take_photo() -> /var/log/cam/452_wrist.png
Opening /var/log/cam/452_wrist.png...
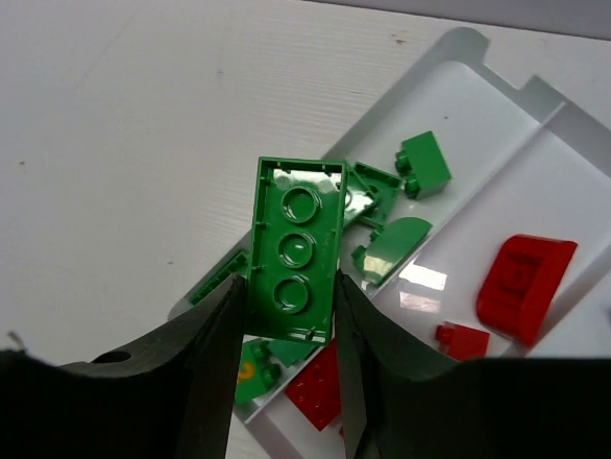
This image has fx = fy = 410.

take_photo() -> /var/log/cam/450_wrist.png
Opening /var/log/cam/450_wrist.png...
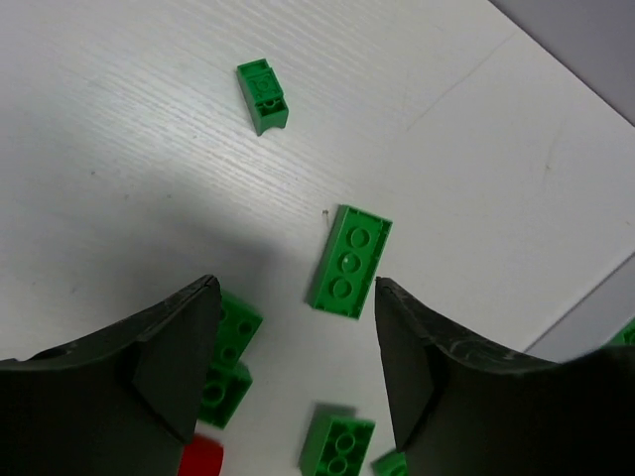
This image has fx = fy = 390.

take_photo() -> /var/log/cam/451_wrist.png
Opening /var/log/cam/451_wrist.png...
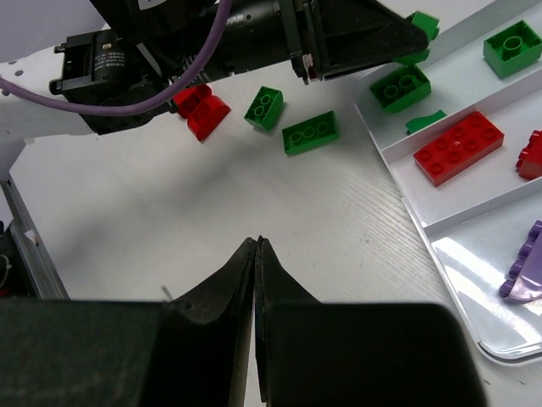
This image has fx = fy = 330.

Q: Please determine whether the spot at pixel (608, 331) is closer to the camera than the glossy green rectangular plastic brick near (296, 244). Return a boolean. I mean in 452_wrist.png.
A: false
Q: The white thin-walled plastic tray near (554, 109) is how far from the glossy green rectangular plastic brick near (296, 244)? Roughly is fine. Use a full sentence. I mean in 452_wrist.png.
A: The actual distance between the glossy green rectangular plastic brick near (296, 244) and the white thin-walled plastic tray near (554, 109) is close to 0.20 m.
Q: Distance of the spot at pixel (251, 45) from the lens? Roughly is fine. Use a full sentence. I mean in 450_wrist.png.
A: As far as I can tell, the spot at pixel (251, 45) is 0.21 m from the camera.
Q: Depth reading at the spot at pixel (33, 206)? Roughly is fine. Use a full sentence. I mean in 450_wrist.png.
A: The spot at pixel (33, 206) sits 0.19 m from the camera.
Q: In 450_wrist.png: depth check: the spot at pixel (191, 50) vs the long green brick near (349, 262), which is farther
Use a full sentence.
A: Of the spot at pixel (191, 50) and the long green brick near (349, 262), the one sitting further away is the long green brick near (349, 262).
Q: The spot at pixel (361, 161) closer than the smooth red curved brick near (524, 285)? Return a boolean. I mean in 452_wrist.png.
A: false
